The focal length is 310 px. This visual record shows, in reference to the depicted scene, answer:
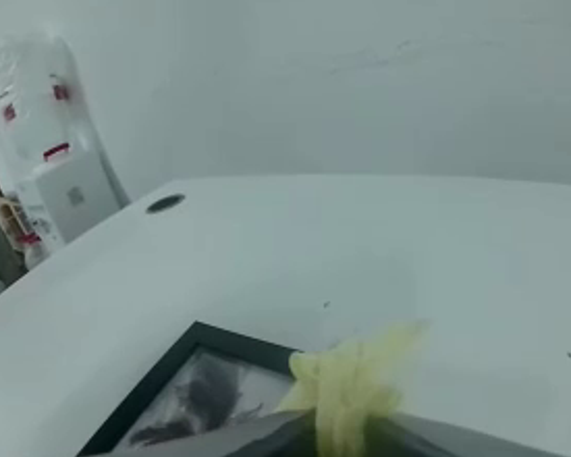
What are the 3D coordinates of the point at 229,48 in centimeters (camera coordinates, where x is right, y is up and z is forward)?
(-14.9, 43.9, 73.7)

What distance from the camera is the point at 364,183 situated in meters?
0.418

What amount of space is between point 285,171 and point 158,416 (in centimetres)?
71.7

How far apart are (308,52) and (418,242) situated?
55.6 centimetres

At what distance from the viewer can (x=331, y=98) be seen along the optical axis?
0.676m

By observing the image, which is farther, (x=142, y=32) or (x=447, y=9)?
(x=142, y=32)

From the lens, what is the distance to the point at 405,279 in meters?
0.228

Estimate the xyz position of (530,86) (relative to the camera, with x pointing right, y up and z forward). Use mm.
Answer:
(436, 277, 447)

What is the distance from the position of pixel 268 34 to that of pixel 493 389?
0.771 meters

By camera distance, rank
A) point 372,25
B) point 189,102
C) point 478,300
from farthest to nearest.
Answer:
1. point 189,102
2. point 372,25
3. point 478,300

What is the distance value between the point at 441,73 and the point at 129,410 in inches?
26.46

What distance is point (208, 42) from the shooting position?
0.755 m

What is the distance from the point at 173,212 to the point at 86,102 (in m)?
0.993

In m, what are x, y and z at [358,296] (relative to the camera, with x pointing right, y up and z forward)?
(0.053, -0.051, 0.227)

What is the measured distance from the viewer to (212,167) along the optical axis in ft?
3.146

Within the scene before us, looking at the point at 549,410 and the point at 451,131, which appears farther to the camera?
the point at 451,131

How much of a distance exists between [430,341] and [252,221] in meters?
0.268

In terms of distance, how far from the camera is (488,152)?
54.8cm

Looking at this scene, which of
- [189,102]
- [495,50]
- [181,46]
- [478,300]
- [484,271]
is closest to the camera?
[478,300]

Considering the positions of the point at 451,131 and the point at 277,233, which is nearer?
the point at 277,233

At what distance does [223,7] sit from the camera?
27.08 inches

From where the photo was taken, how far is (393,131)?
0.639m

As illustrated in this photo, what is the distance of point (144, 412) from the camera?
0.556ft
